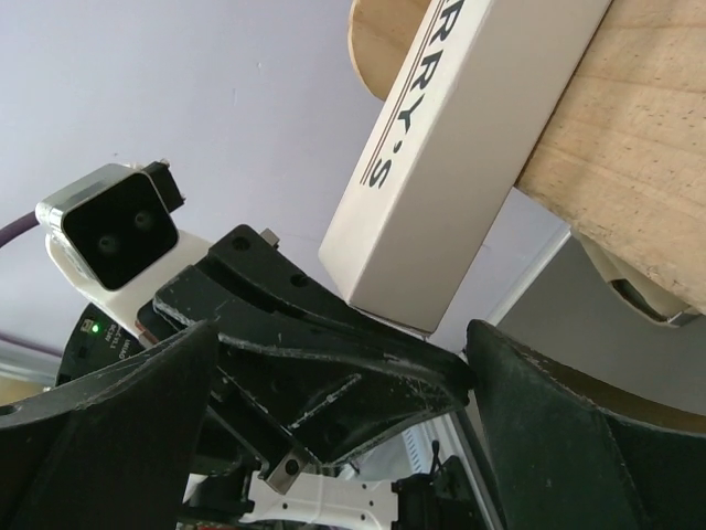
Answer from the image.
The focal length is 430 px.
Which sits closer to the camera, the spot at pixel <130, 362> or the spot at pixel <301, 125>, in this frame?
The spot at pixel <130, 362>
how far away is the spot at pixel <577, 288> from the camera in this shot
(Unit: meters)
~0.614 metres
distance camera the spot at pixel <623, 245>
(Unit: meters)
~0.092 metres
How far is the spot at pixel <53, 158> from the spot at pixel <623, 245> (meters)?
~0.694 metres
